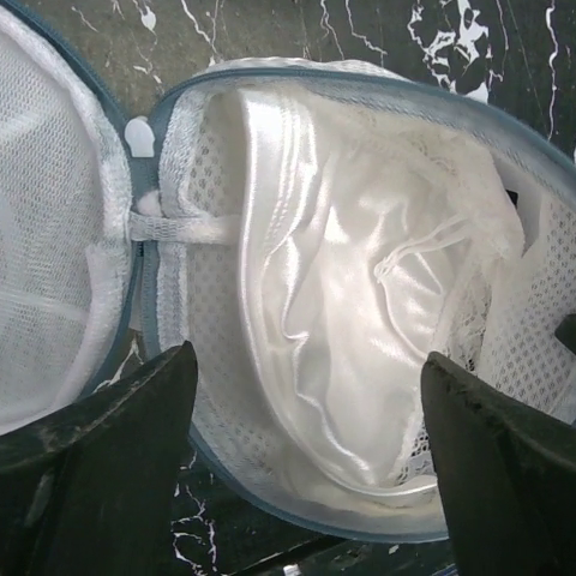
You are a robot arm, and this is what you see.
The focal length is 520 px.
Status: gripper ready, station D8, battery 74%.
Give the along-axis distance from the fingertip plane to the bra at (341,300). In centimetres, please. 4.0
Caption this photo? White satin garment in an open mesh bag
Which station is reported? The reported station is D8.
Work out how far left or right the bra at (341,300) is from the claw. In centimetres, please. Positive means right. 1.2
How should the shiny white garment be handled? Grip the fabric gently and lift it slowly so the lace and straps don't snag.
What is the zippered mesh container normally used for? Protecting delicates in the wash
